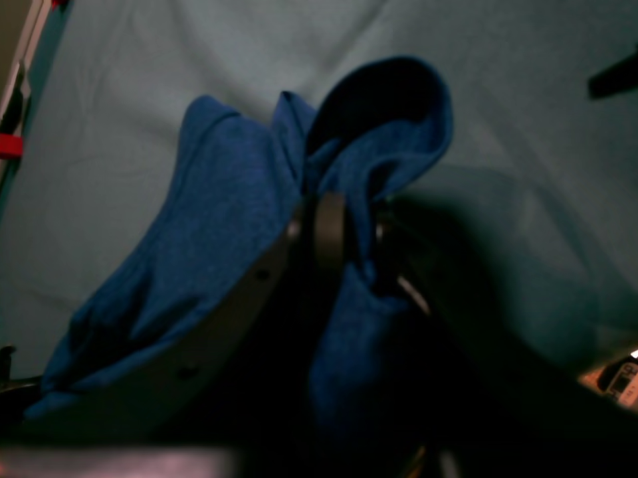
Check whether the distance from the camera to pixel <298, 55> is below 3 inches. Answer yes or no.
No

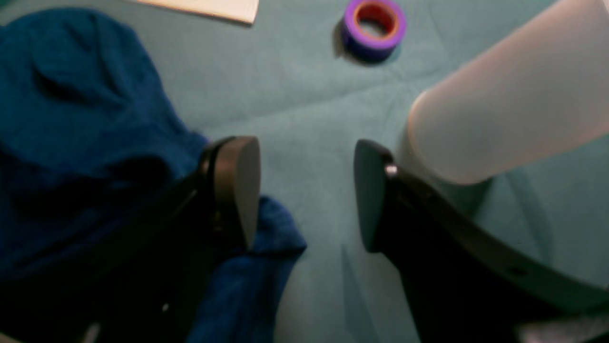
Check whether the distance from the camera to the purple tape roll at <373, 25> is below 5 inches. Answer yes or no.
No

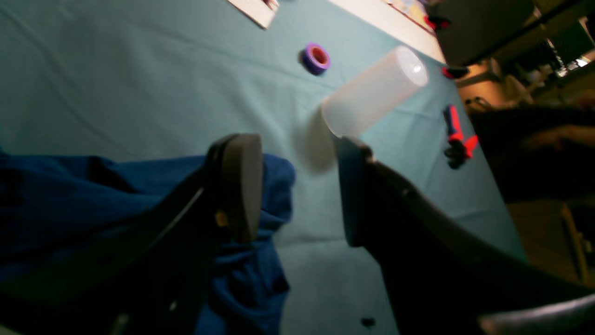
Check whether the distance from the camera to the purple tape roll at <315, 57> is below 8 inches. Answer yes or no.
No

